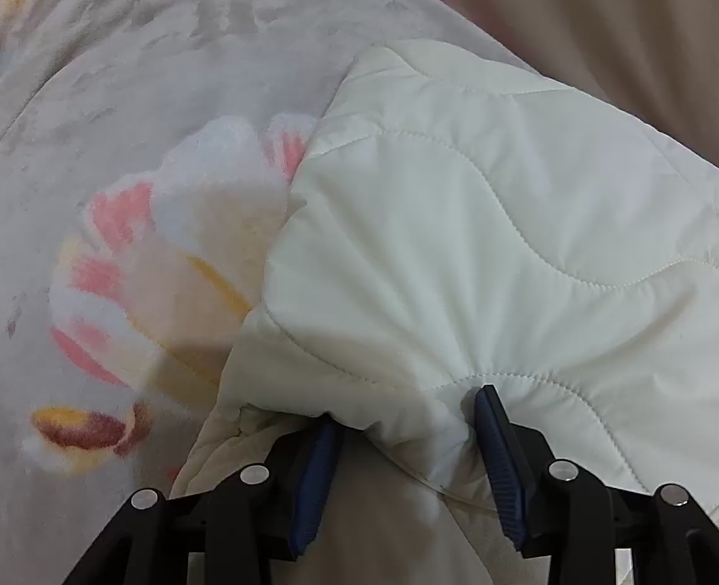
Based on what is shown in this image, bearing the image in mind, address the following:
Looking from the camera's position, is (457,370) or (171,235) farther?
(171,235)

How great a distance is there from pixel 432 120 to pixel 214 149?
0.110 metres

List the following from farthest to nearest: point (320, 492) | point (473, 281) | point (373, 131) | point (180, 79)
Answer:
point (180, 79) > point (373, 131) > point (473, 281) > point (320, 492)

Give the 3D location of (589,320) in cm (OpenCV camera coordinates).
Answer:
(8.7, 1.1, 12.8)

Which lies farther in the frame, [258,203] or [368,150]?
[258,203]

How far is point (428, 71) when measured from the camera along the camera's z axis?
16.8 centimetres

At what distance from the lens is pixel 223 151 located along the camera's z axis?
18.2 centimetres

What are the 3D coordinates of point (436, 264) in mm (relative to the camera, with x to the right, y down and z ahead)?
(27, -10, 132)

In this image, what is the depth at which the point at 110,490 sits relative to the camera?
100 millimetres

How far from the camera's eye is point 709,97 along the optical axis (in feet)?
0.650

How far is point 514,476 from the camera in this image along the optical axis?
0.073 metres

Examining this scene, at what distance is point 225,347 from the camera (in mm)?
140

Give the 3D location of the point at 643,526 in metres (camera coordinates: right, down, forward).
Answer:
(0.057, 0.049, 0.053)

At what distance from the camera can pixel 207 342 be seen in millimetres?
140

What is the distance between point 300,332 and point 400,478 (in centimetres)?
5.5

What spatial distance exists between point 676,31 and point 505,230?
10.52 inches

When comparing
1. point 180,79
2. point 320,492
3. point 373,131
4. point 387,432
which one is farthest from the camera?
point 180,79

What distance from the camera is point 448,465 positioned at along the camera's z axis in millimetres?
110

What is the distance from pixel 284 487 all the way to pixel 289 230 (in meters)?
0.085

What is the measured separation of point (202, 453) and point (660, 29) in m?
0.394

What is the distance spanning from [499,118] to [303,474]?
0.526 ft

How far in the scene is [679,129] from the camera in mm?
241

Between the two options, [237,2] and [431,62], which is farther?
[237,2]
